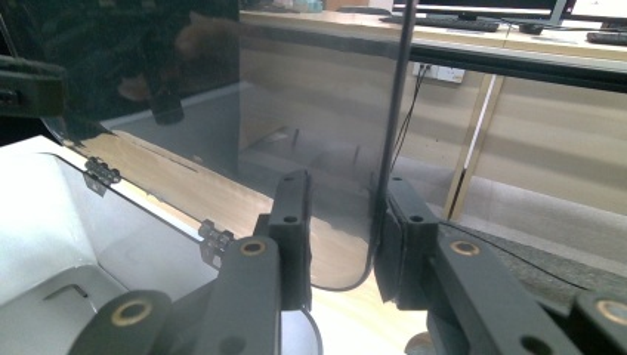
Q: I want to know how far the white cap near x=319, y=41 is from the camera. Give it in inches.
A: no white cap in this image
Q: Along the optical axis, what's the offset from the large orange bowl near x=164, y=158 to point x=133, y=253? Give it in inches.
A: not in view
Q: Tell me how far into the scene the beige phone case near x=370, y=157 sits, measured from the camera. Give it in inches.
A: beige phone case not found
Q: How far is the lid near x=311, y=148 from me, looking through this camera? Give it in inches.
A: ~3.7 inches
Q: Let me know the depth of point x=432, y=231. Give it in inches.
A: ~2.9 inches
